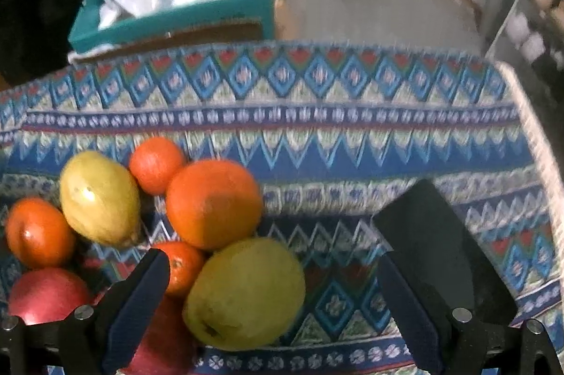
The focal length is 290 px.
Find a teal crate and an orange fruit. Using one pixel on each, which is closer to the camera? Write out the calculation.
Teal crate: pixel (252, 3), depth ~ 39.3 cm
Orange fruit: pixel (213, 200), depth ~ 17.7 cm
Compare the depths: 17.7 < 39.3
Answer: orange fruit
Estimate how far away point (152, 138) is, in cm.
21.0
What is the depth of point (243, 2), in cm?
38.8
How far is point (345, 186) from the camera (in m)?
0.237
